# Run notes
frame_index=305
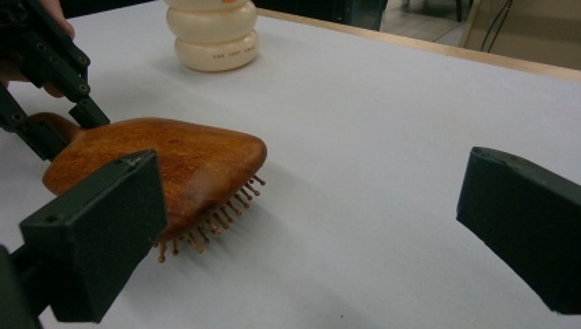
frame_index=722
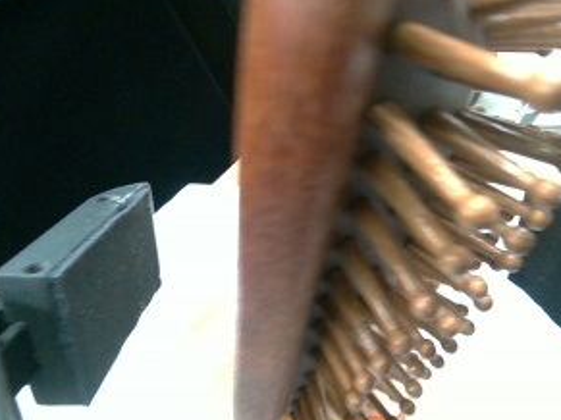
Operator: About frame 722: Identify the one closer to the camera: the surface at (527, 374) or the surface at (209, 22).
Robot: The surface at (527, 374)
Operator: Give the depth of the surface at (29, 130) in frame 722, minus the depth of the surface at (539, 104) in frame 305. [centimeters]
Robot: 75.5 centimetres
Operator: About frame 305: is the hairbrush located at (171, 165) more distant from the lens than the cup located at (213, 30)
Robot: No
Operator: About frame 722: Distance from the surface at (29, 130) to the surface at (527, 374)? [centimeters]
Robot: 112.6 centimetres
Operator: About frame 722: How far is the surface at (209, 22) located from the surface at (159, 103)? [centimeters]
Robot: 25.6 centimetres
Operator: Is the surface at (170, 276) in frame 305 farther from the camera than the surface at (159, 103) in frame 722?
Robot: No
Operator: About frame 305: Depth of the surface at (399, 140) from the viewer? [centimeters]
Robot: 23.6 centimetres
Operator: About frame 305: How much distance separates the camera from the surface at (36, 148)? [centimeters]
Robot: 19.7 centimetres
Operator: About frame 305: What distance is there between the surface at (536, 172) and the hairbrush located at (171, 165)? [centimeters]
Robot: 13.6 centimetres
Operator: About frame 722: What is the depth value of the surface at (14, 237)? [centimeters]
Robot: 107.1 centimetres
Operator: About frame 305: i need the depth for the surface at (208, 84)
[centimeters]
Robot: 32.6 centimetres
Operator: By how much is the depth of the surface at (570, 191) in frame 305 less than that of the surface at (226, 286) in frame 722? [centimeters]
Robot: 28.5 centimetres
